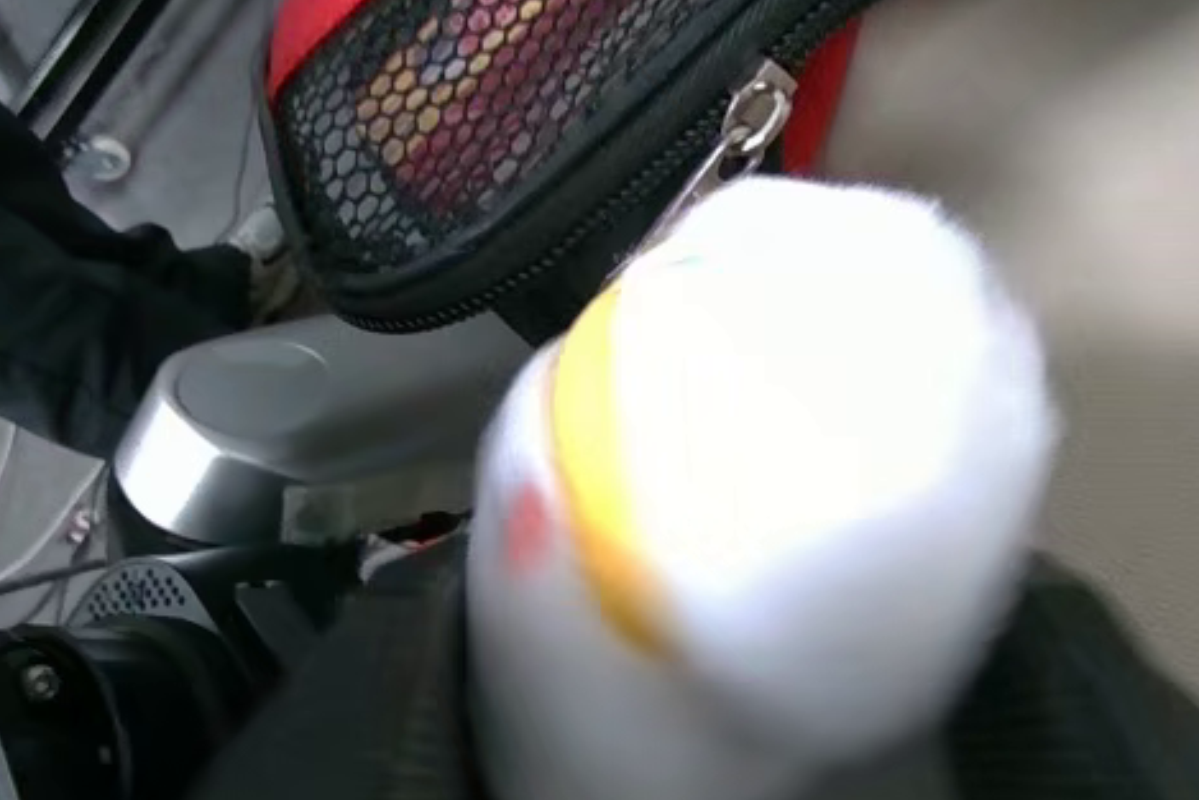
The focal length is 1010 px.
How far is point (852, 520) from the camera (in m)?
0.06
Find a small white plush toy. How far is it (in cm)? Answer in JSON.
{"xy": [763, 484], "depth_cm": 6.4}
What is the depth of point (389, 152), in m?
0.16
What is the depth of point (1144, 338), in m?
0.12
